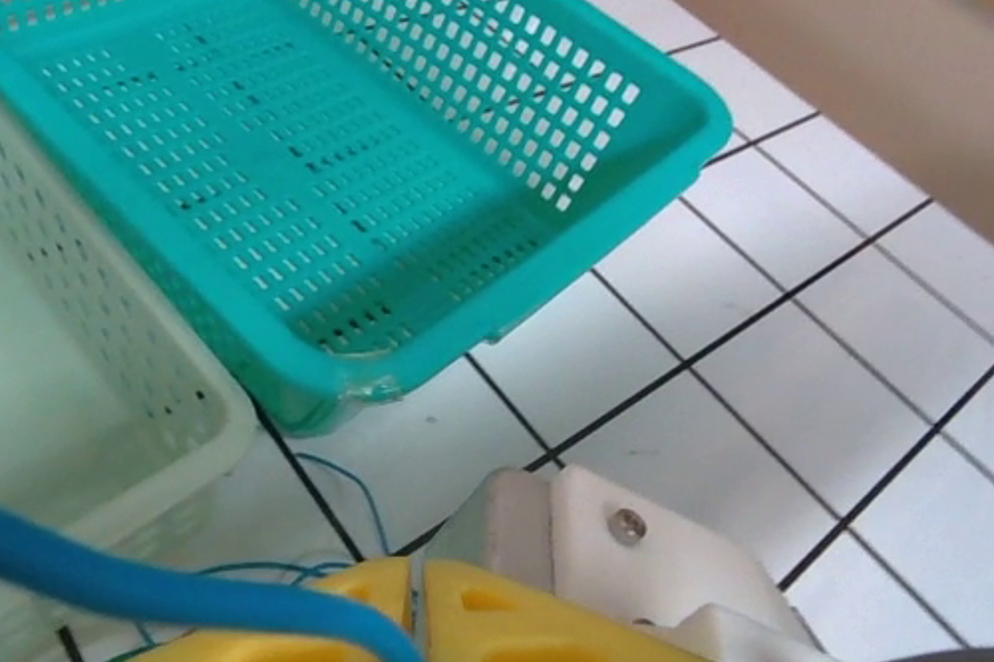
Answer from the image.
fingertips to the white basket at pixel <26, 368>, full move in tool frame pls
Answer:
It's 0.154 m left, 0.088 m down and 0.200 m forward in the gripper's frame.
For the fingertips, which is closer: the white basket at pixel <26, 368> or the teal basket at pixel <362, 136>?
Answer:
The closer one is the white basket.
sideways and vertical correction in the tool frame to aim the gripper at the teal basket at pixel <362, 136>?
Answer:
In the end effector's frame, pointing the fingers straight at the teal basket at pixel <362, 136> calls for a shift of 0.028 m left and 0.039 m down.
